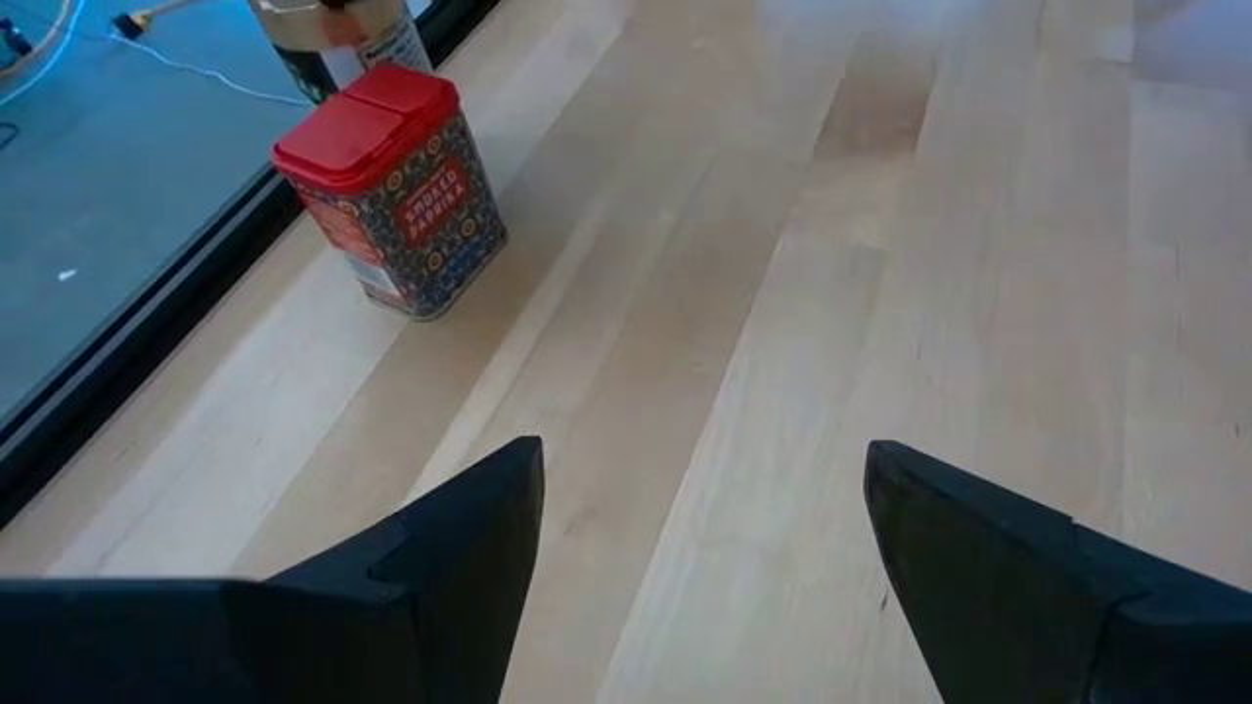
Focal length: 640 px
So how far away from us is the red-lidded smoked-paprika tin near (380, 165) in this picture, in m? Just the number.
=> 0.225
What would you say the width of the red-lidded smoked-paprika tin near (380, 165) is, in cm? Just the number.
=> 7.0
